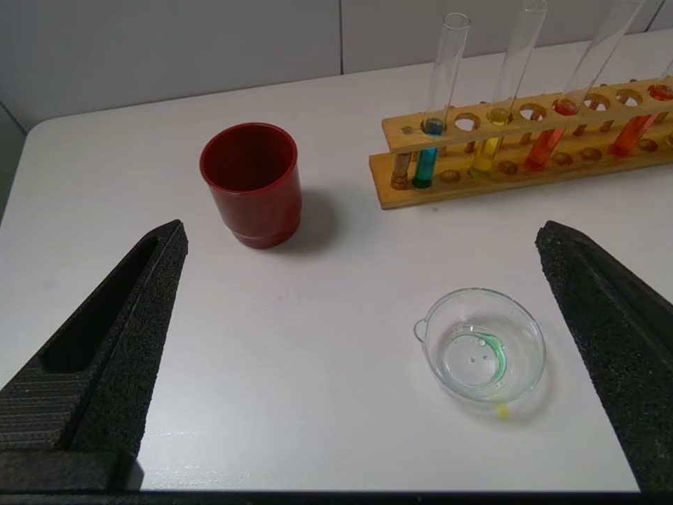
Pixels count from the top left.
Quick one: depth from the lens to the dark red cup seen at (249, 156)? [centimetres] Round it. Around 42 cm.
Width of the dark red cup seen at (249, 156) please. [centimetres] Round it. 7 cm, roughly.
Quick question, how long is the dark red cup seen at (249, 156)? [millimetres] I make the dark red cup seen at (249, 156) about 111 mm.
